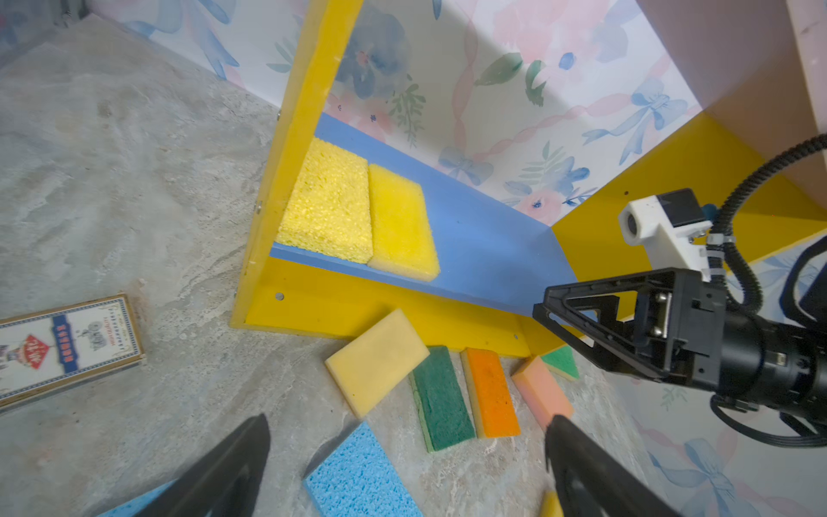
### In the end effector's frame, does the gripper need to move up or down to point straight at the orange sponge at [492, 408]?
Down.

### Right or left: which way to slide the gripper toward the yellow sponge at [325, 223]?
Left.

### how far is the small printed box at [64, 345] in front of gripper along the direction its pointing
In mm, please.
112 mm.

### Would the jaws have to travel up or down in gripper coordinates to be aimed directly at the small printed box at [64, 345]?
Down.

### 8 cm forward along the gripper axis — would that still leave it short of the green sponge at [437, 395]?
Yes.

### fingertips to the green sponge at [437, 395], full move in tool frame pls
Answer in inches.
Right by 2 in, then down by 9 in, then forward by 8 in.

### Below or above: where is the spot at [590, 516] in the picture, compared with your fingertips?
Below.

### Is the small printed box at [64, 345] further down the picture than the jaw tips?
No.

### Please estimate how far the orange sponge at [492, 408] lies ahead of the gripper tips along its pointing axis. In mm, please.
226 mm.

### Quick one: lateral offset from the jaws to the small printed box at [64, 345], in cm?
Left by 26 cm.

